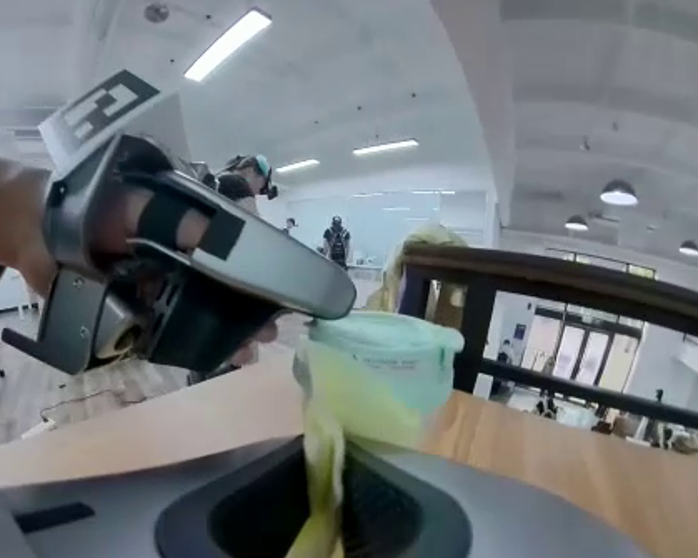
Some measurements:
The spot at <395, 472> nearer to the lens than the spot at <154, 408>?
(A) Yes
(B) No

(A)

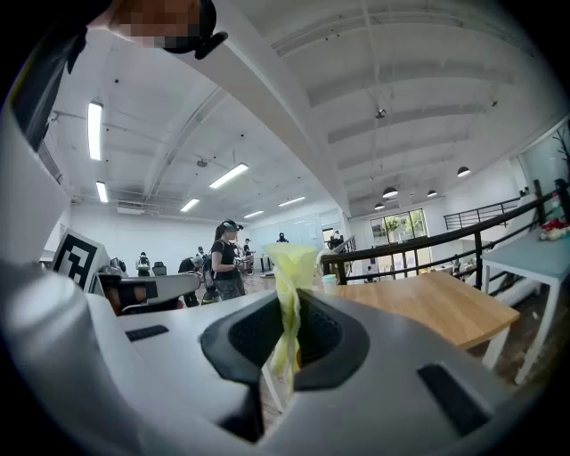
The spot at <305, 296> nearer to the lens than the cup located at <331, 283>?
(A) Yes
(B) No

(A)

